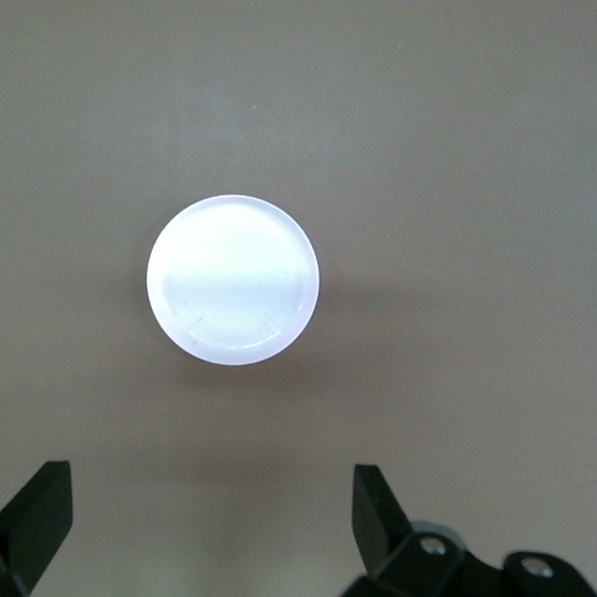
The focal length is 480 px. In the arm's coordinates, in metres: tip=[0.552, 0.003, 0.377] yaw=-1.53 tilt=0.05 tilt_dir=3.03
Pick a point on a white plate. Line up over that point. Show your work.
White plate: at (233, 280)
Going straight down, the gripper lands at: (237, 297)
Error right in the image ≈ -0.004 m
Error up in the image ≈ 0.020 m
Image right, in the arm's axes = (cos(yaw), sin(yaw)) = (cos(-1.53), sin(-1.53)) = (0.041, -0.999)
Image up, in the arm's axes = (-sin(yaw), cos(yaw)) = (0.999, 0.041)
Move = error right × image right + error up × image up = -0.004 × (0.041, -0.999) + 0.020 × (0.999, 0.041) = (0.020, 0.005) m
Target = tip + move = (0.552, 0.003) + (0.020, 0.005) = (0.572, 0.008) m
Distance to move = √(0.020² + 0.005²) = 0.021 m
Lined up already (within 0.02 m)? 0.021 ≥ 0.02, so no
